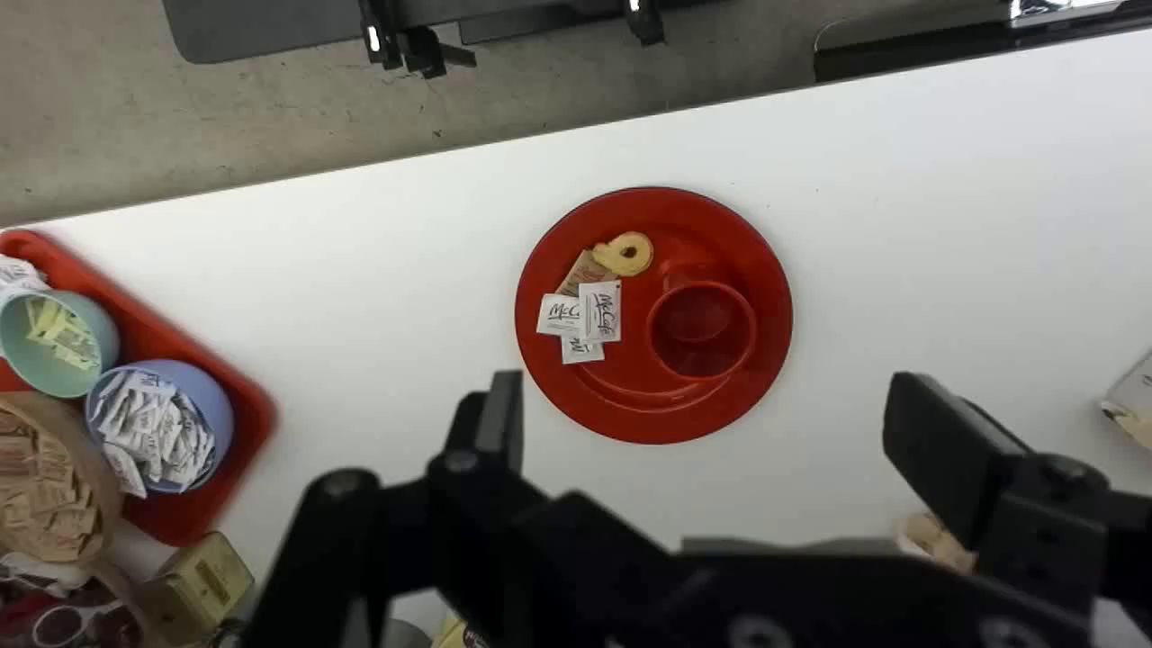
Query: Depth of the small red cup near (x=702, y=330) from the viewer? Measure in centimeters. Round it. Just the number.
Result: 63
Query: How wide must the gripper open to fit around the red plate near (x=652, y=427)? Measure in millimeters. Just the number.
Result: 264
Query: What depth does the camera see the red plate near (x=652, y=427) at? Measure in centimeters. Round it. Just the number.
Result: 67
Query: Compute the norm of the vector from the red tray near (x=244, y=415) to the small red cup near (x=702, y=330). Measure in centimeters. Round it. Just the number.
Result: 51
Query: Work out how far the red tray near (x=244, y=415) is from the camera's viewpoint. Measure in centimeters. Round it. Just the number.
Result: 74
